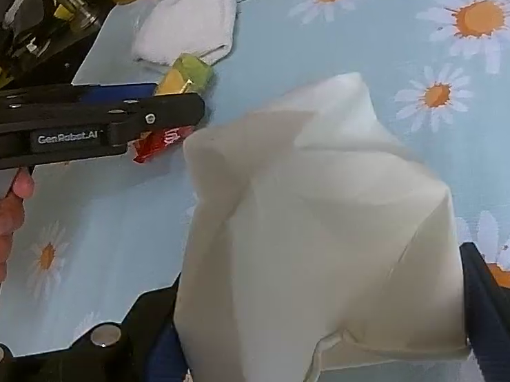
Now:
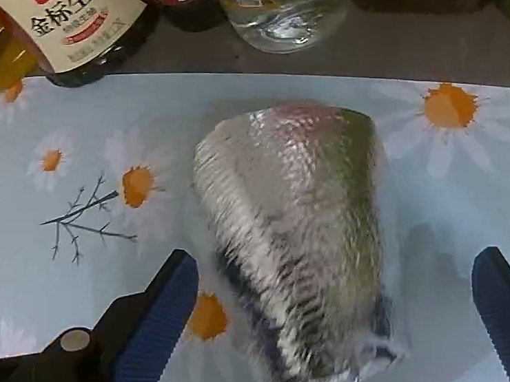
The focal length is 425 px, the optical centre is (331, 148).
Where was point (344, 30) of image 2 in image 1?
out of view
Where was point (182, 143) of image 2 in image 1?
out of view
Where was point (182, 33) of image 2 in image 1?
out of view
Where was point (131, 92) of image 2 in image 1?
out of view
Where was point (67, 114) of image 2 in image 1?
out of view
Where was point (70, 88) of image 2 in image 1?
out of view
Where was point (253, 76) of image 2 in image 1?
out of view
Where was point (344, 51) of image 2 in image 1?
out of view
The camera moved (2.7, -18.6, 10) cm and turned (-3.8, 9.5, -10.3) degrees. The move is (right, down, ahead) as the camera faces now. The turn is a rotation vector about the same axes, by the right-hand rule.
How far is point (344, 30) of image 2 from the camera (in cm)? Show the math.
Same point in image 1: out of view, so can't triangulate
Depth by eye ≈ 20.9 cm
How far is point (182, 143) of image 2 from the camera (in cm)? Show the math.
Same point in image 1: out of view, so can't triangulate
Depth by eye ≈ 19.5 cm
